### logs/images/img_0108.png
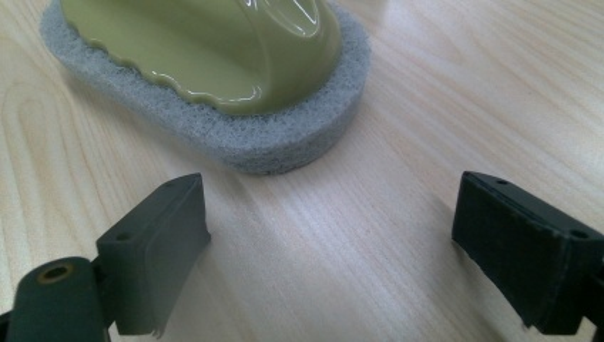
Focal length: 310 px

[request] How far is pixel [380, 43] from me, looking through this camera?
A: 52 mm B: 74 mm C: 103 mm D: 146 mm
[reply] D
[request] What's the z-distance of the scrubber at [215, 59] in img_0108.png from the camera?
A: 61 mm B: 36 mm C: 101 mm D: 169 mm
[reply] C
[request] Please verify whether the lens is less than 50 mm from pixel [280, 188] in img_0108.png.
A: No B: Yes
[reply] A
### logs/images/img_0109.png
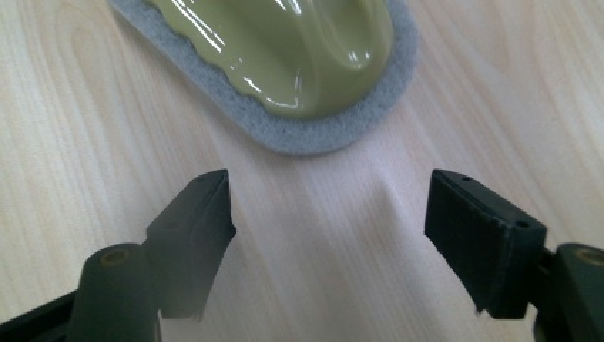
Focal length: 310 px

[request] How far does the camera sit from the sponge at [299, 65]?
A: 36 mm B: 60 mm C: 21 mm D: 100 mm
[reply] D
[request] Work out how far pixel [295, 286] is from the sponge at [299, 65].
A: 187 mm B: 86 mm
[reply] B
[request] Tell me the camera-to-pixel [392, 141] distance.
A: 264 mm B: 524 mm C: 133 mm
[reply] C
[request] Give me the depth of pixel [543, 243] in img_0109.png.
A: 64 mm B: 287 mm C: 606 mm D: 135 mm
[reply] A
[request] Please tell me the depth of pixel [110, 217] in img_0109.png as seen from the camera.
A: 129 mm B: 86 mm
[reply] A
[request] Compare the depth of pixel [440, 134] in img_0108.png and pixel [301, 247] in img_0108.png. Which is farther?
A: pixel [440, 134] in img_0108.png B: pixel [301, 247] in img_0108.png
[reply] A
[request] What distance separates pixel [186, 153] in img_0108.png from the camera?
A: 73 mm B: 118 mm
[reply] B
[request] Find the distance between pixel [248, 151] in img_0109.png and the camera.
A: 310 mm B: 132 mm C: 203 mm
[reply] B
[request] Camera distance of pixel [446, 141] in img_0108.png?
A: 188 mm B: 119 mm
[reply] B
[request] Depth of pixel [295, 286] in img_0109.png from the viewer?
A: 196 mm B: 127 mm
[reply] B
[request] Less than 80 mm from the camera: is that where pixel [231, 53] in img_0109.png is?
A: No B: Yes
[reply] A
